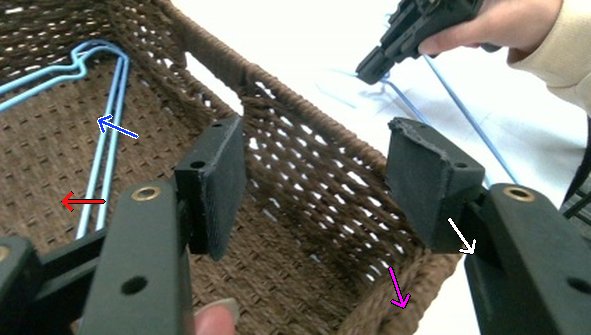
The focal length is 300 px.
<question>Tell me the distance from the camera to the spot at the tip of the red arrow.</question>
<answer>229 millimetres.</answer>
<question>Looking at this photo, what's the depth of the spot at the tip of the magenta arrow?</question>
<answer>105 millimetres.</answer>
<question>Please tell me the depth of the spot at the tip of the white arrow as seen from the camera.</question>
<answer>79 millimetres.</answer>
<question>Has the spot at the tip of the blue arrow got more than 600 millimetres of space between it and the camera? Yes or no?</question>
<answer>No.</answer>
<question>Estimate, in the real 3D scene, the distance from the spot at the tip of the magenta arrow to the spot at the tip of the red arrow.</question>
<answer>249 millimetres.</answer>
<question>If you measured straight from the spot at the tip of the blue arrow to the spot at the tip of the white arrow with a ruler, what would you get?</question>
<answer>313 millimetres.</answer>
